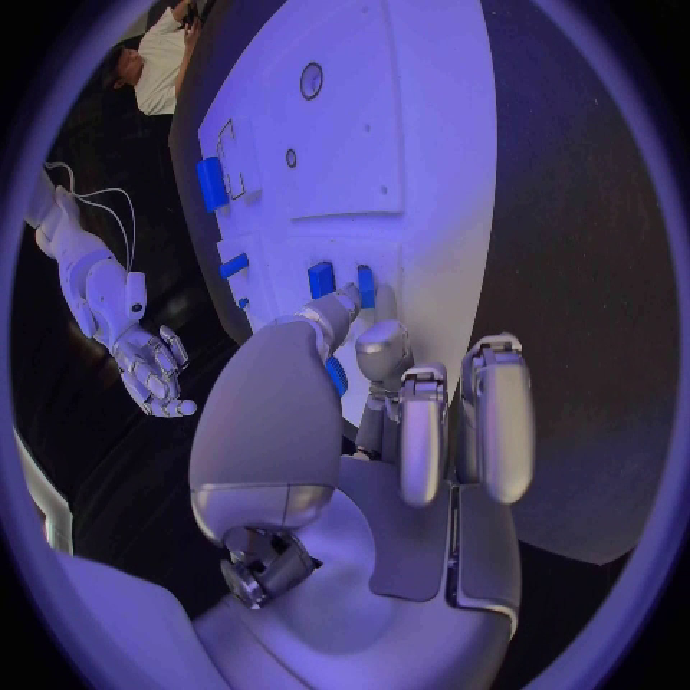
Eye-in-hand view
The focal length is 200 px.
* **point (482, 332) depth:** 0.112m
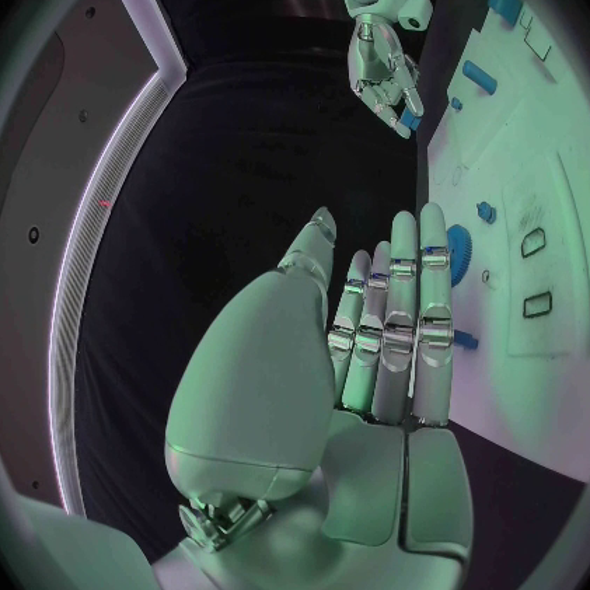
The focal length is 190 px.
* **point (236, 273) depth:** 0.685m
